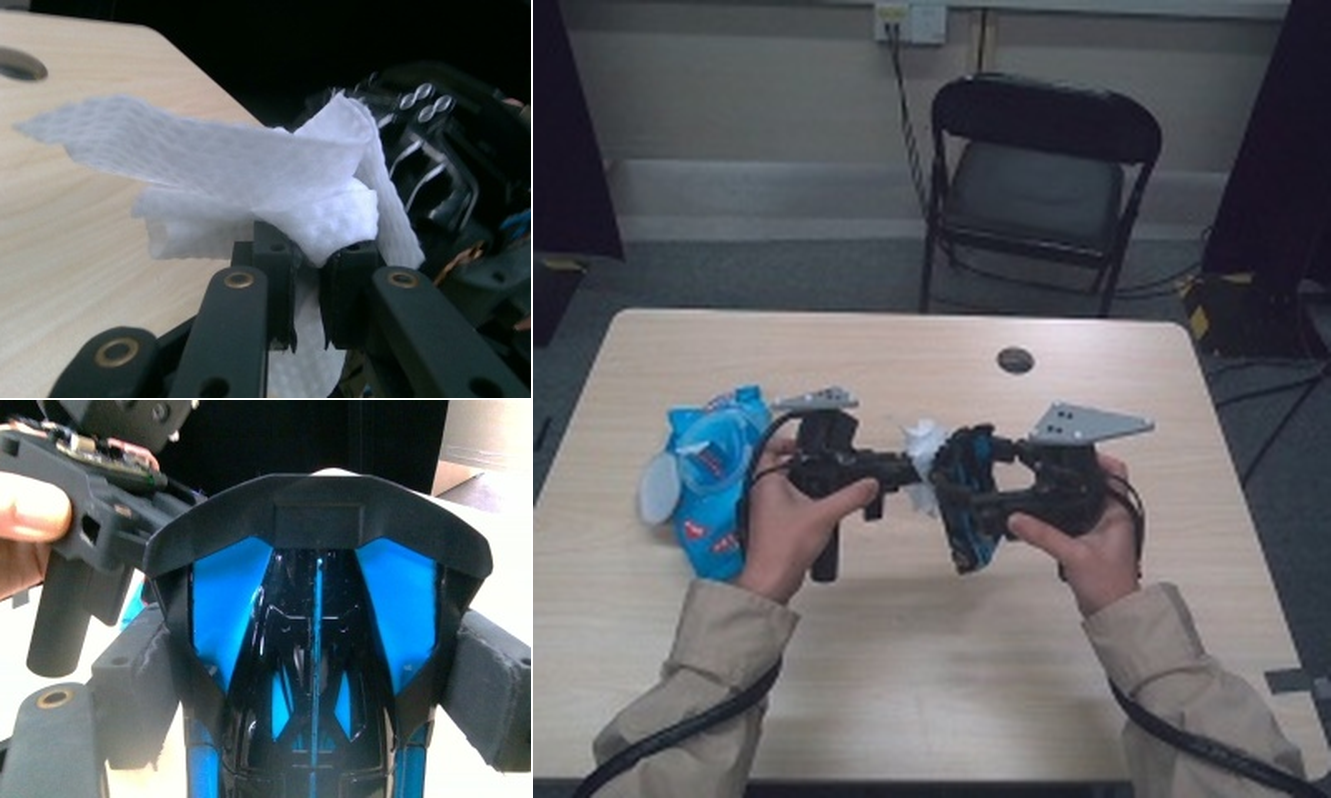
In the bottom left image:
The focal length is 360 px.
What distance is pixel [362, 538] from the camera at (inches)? Roughly 2.6 in.
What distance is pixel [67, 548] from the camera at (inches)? Roughly 4.9 in.
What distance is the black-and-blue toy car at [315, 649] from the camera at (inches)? Roughly 2.9 in.
